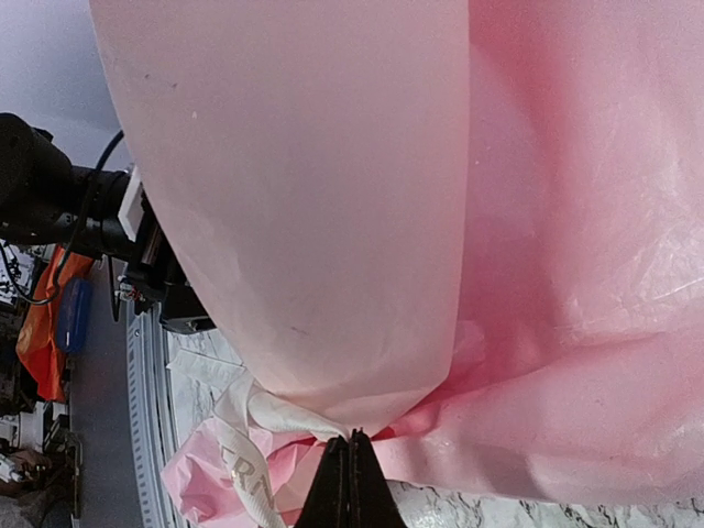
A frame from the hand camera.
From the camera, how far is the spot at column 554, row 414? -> 11.1 cm
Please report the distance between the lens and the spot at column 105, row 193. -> 20.6 cm
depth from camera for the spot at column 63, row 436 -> 59.4 cm
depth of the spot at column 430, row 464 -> 12.6 cm
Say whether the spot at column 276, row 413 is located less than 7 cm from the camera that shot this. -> no
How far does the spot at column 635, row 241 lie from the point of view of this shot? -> 11.6 cm
